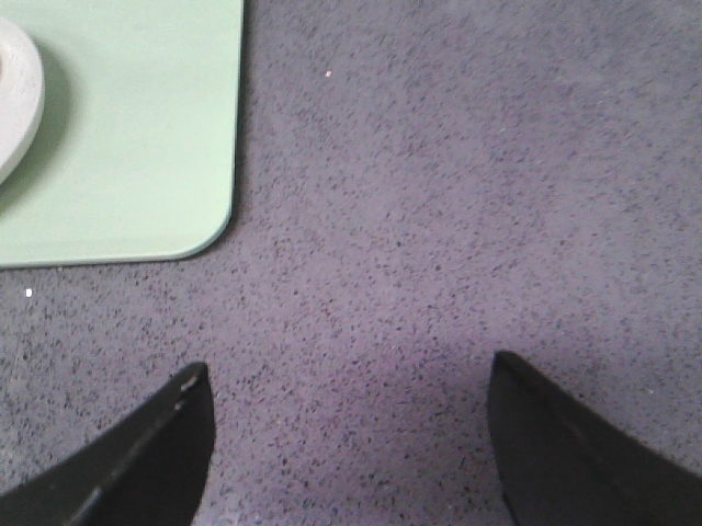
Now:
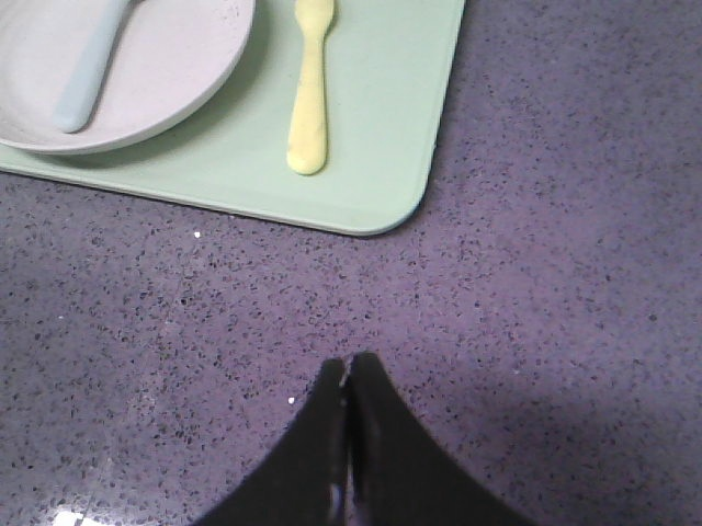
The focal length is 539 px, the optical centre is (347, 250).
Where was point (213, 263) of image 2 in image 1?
[48, 315]
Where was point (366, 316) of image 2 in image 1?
[200, 327]
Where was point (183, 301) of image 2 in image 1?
[25, 357]
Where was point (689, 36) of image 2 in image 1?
[435, 31]
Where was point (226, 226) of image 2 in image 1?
[55, 278]
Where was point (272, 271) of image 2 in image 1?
[106, 308]
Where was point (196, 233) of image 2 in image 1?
[28, 292]
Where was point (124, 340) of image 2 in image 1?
out of view
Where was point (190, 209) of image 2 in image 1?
[18, 271]
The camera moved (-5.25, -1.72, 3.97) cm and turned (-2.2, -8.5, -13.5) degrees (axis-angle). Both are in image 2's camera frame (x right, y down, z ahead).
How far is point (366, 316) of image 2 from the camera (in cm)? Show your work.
Match in image 1: (200, 327)
Lens distortion: small
Without the rotation = (200, 327) rotated by (2.2, 8.5, 13.5) degrees = (272, 278)
Disparity in x = 272 − 366 = -94 px
Pixels from centre = 272 − 347 = -75 px
Depth = (focal length × move right − pixels from centre × move ahead) ÷ disparity = (539 × (-5.25) − (-75) × 3.97) ÷ (-94) = (-2829.75 − (-297.75)) ÷ (-94) = -2532 ÷ (-94) = 26.9 cm
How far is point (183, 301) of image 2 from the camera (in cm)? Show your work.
Match in image 1: (25, 357)
Lens distortion: small
Without the rotation = (25, 357) rotated by (2.2, 8.5, 13.5) degrees = (114, 266)
Disparity in x = 114 − 183 = -69 px
Pixels from centre = 114 − 347 = -233 px
Depth = (focal length × move right − pixels from centre × move ahead) ÷ disparity = (539 × (-5.25) − (-233) × 3.97) ÷ (-69) = (-2829.75 − (-925.01)) ÷ (-69) = -1904.74 ÷ (-69) = 27.6 cm
